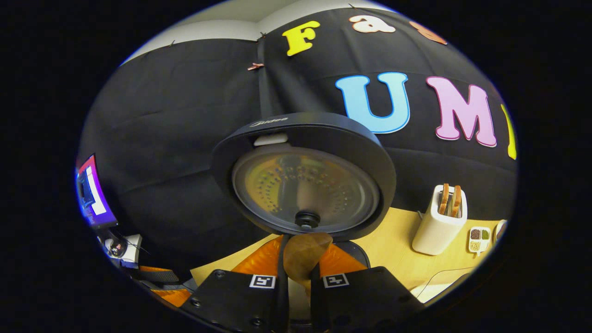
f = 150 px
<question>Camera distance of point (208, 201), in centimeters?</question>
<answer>About 92.3 centimeters.</answer>
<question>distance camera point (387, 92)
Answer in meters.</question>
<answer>About 0.498 meters.</answer>
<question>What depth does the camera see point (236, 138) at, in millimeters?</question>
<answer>About 125 millimeters.</answer>
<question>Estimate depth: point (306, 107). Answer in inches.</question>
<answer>About 27.4 inches.</answer>
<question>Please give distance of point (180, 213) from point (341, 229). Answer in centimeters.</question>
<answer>About 102.1 centimeters.</answer>
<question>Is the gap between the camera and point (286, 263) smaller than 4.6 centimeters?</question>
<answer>No.</answer>
